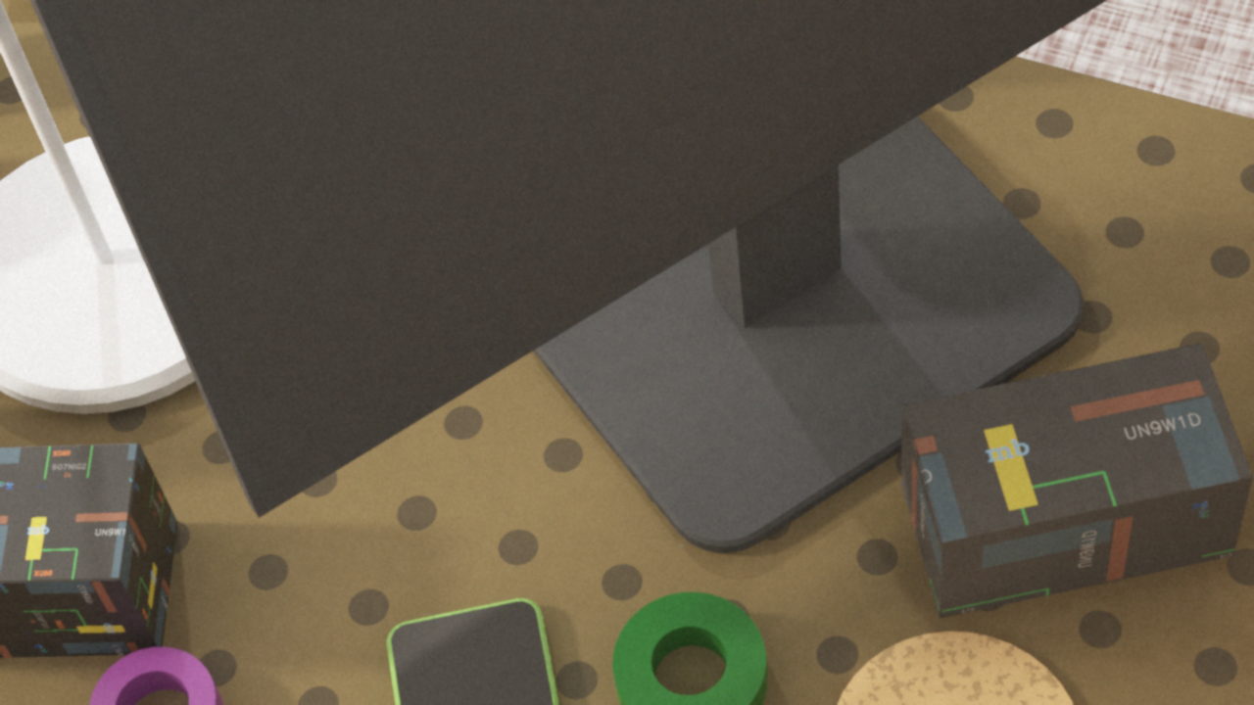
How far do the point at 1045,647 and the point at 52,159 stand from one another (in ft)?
1.593

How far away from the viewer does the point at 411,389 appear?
1028mm

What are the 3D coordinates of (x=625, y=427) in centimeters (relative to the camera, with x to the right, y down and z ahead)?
(-0.1, 3.4, 115.1)

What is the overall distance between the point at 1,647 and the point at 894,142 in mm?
473

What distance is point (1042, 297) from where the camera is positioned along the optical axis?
1.169 metres

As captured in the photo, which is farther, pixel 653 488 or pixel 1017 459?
pixel 653 488

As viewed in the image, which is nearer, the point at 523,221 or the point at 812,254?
the point at 523,221

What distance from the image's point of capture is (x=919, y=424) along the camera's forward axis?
1069 millimetres

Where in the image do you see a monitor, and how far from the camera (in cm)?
(551, 191), 98.7 cm

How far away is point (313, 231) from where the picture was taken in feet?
3.010

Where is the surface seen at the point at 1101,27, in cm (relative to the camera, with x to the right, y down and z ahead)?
(37.7, -25.8, 203.9)

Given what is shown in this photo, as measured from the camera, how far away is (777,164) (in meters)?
1.070

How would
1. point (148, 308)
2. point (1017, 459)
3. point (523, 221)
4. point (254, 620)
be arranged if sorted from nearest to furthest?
point (523, 221), point (1017, 459), point (254, 620), point (148, 308)

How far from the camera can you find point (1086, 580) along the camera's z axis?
1.094 meters

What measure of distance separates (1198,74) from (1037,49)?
12.6cm

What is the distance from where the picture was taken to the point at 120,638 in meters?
1.108

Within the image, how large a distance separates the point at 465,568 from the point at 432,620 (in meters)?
0.033

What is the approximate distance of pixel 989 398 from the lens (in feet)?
3.521
